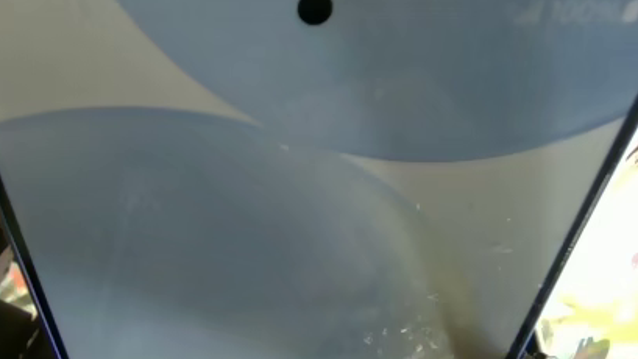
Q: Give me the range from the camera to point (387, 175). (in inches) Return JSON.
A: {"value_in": 2.6}
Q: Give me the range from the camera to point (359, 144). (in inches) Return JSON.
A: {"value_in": 2.5}
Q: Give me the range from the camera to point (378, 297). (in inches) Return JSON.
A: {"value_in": 3.0}
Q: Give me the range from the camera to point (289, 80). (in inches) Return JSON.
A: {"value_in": 2.3}
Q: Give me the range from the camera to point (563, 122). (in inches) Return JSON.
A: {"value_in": 2.5}
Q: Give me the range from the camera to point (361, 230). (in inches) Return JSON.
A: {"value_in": 2.7}
